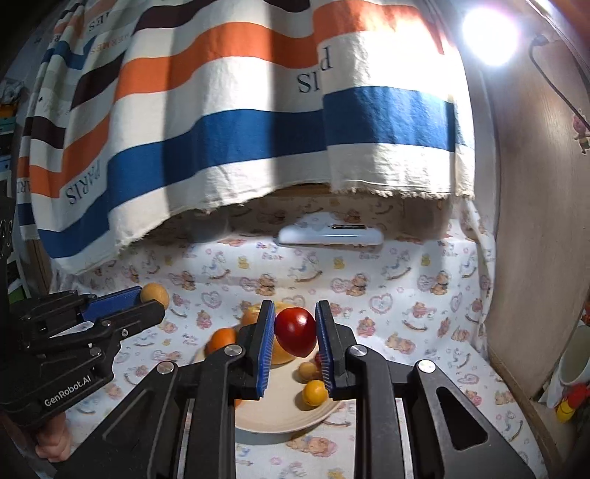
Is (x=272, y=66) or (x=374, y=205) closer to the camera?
(x=272, y=66)

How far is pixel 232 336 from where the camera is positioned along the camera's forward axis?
257mm

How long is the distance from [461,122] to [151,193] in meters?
0.378

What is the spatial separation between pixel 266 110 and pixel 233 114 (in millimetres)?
54

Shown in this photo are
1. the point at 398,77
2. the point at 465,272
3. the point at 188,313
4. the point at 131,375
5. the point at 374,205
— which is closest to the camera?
the point at 398,77

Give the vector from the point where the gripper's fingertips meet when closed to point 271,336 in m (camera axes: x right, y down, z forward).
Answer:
(-0.012, 0.004, -0.029)

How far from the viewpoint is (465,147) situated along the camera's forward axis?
18.0 centimetres

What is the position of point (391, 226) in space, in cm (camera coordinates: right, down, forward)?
(16.4, -3.8, 35.9)

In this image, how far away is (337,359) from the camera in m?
0.074

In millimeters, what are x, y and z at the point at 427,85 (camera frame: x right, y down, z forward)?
(145, -178, 166)

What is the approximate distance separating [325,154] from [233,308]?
0.268m

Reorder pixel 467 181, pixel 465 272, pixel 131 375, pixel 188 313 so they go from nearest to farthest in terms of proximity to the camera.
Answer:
pixel 467 181
pixel 131 375
pixel 465 272
pixel 188 313

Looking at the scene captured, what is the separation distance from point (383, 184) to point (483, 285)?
25.3cm

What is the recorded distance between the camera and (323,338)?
0.090 m

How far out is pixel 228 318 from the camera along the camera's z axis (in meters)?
0.340

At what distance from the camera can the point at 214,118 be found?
0.685 ft

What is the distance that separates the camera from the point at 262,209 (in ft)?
1.346

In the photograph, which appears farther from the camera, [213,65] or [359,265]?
[359,265]

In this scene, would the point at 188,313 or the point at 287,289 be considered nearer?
the point at 287,289

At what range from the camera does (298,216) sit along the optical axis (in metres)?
0.391

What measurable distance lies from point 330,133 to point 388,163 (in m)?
0.074

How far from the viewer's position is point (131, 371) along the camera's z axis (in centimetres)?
22.4

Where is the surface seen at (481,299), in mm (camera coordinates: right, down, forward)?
(306, 84, 273)

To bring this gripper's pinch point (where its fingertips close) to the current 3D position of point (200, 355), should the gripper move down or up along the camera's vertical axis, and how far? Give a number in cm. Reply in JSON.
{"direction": "down", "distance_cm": 10.0}

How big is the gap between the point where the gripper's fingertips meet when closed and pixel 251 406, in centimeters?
15.8

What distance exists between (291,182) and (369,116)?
0.495 ft

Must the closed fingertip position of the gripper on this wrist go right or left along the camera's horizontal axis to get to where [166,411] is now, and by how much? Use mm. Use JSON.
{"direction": "left", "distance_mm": 40}
